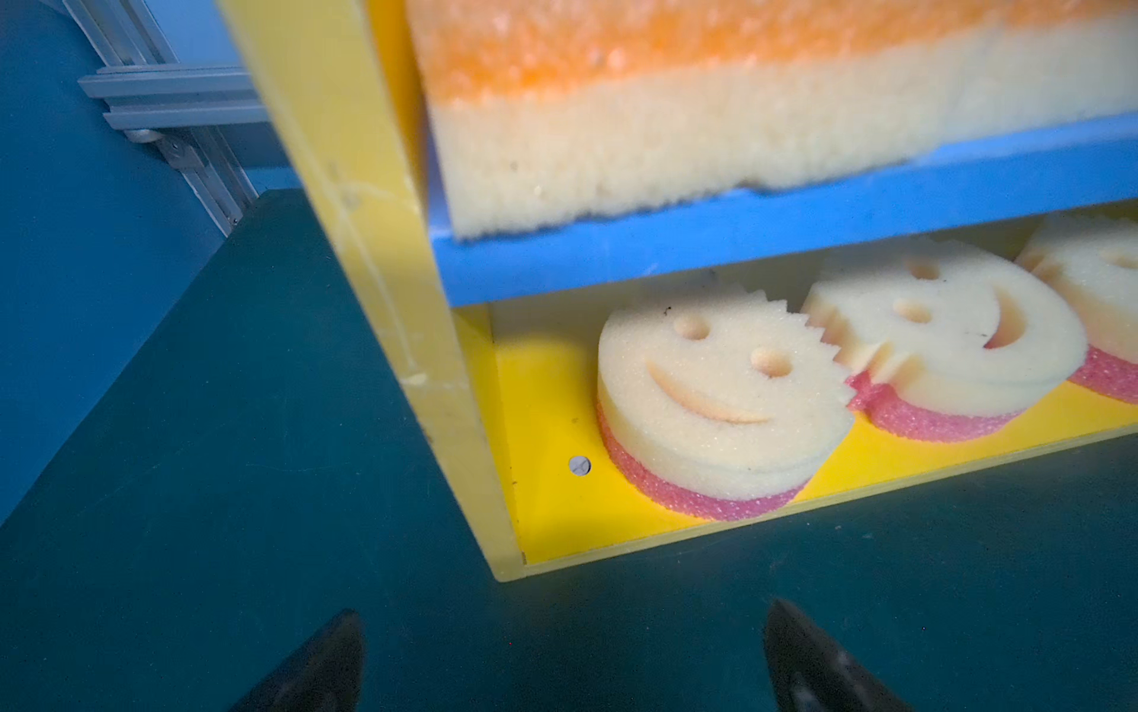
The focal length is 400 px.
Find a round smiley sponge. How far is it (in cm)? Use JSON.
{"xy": [725, 394], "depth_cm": 15.5}
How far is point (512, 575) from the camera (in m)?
0.160
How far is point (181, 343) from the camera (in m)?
0.254
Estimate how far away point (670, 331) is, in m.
0.176
